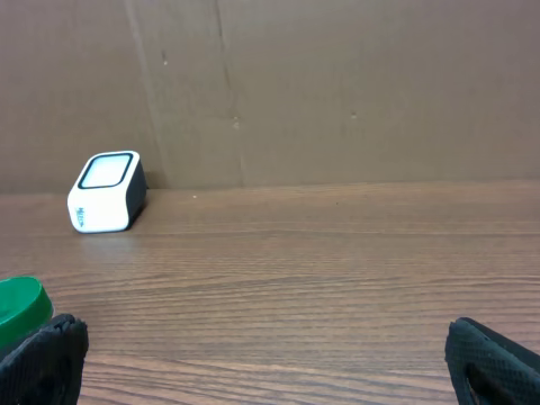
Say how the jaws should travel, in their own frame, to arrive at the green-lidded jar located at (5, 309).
Left by 20.4 cm, down by 11.8 cm, forward by 14.2 cm
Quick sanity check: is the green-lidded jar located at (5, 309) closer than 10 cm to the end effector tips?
No
